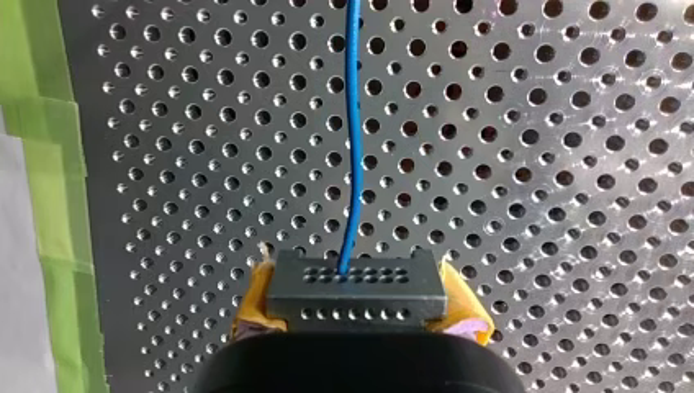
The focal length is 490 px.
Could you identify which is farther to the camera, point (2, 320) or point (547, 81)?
point (2, 320)

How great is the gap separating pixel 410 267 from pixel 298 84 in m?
0.172

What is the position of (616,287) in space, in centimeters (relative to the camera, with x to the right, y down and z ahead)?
(14.8, 4.3, 27.5)

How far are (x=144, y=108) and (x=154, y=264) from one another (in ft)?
0.330

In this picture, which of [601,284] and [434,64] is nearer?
[434,64]

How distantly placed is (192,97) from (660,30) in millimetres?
233

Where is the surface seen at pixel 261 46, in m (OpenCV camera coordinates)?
(-0.046, -0.086, 0.259)

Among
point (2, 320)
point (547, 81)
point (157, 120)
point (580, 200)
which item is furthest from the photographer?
point (2, 320)

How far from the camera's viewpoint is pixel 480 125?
25.1cm

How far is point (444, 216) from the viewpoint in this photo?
0.273 m

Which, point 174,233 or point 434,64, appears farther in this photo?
point 174,233

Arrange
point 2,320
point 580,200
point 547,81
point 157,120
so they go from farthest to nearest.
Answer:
point 2,320 → point 157,120 → point 580,200 → point 547,81

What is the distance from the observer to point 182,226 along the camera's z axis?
0.304m

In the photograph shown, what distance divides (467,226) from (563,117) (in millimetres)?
74

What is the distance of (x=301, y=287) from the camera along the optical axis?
11.4 cm

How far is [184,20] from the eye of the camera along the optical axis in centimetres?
25.8

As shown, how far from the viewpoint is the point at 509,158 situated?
0.256 m

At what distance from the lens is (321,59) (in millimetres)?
253

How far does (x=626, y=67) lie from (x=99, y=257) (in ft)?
1.058

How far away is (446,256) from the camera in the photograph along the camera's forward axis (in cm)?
28.2

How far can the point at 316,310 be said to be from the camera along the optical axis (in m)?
0.112

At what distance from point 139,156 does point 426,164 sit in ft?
0.548

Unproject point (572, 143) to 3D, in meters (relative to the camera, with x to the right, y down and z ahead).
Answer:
(0.113, -0.034, 0.250)
